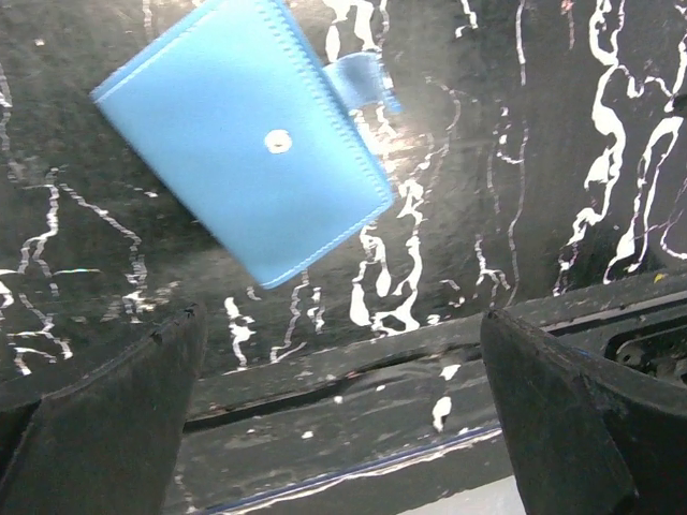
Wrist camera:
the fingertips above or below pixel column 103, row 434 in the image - above
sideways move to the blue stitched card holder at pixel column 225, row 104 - left: 0.04m
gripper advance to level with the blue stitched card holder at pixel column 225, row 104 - 0.07m
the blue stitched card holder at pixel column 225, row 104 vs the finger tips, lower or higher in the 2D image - higher
